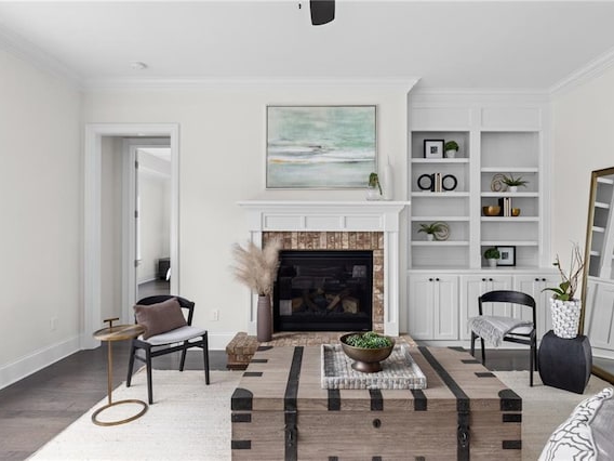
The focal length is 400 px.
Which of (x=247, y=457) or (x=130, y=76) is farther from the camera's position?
(x=130, y=76)

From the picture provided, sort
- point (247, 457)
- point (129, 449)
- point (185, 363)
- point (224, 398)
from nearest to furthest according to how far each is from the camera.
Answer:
1. point (247, 457)
2. point (129, 449)
3. point (224, 398)
4. point (185, 363)

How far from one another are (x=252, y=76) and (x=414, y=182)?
6.89 feet

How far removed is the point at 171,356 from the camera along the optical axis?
392 centimetres

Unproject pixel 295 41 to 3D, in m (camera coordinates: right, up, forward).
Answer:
(-0.09, 1.52, 3.25)

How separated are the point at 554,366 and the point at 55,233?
4419 millimetres

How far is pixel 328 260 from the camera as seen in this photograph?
410 cm

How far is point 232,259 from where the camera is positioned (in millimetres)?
4129

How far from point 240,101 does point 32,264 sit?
2.42 metres

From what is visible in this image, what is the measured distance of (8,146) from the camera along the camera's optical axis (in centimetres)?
318

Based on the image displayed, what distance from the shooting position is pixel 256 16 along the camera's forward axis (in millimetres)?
2877

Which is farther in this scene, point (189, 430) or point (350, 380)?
point (189, 430)

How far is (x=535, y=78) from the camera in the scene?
4.02 meters

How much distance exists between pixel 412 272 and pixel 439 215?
82 cm

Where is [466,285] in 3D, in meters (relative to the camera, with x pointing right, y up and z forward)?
(1.66, -0.57, 4.17)

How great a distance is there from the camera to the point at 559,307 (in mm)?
3079

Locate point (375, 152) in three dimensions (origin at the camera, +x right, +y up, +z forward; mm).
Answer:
(703, 802, 4113)

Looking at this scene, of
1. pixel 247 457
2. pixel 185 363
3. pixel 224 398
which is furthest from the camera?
pixel 185 363

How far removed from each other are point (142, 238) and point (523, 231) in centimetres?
607

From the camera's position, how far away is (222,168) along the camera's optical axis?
415 cm

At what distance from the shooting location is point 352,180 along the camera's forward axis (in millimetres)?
4107

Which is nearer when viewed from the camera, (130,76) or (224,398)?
(224,398)

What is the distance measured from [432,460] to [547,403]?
4.85ft
